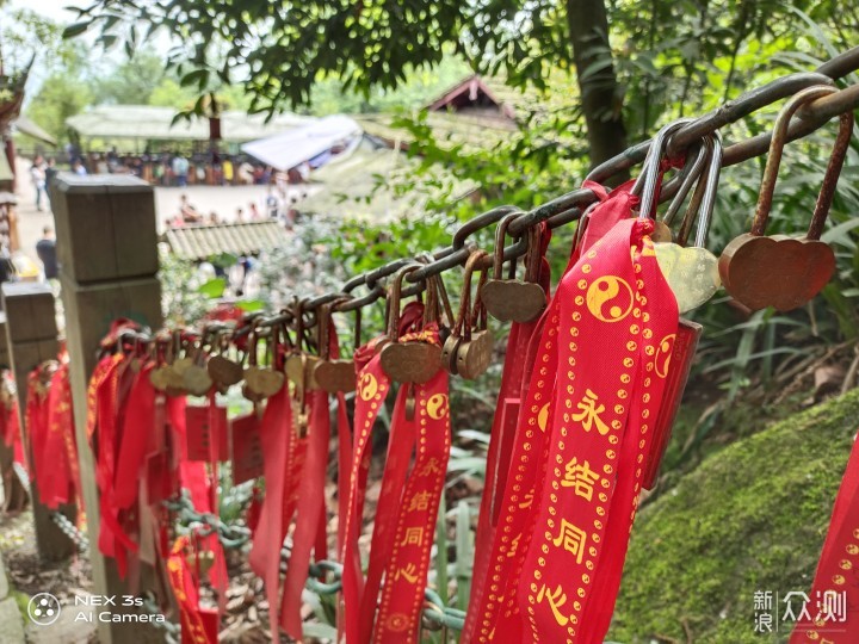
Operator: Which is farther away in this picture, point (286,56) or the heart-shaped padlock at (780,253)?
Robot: Point (286,56)
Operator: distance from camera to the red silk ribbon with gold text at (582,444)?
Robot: 41.0 cm
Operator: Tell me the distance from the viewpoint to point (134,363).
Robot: 46.1 cm
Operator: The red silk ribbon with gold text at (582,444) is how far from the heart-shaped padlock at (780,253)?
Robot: 11.0 cm
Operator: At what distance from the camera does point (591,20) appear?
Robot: 49.6 cm
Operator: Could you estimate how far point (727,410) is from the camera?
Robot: 51.6 cm
